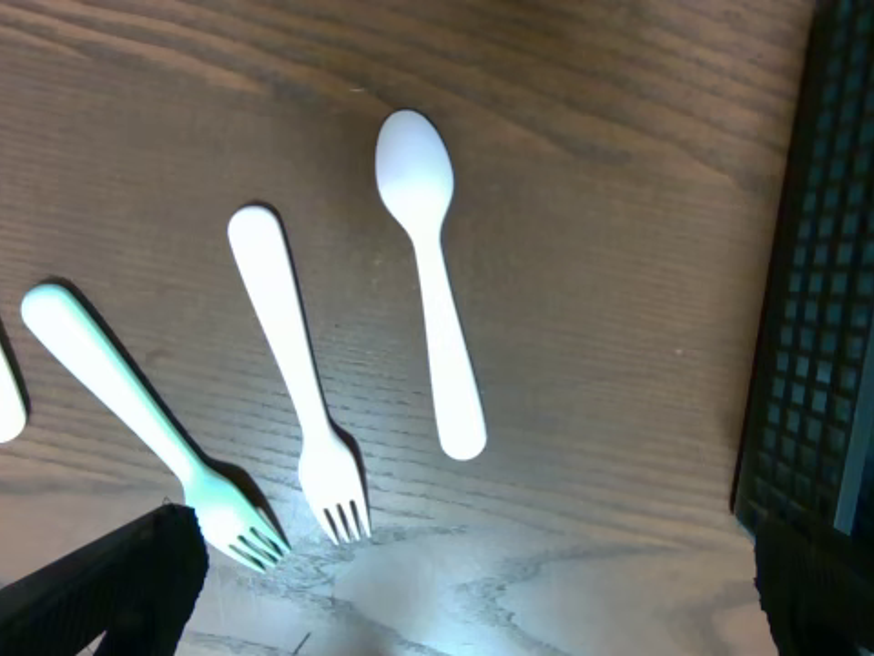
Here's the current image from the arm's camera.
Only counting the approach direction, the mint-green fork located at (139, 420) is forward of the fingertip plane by one hundred forty-six millimetres.
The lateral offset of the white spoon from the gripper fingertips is nineteen millimetres to the left.
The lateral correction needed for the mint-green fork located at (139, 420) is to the left.
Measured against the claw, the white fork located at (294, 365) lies left.
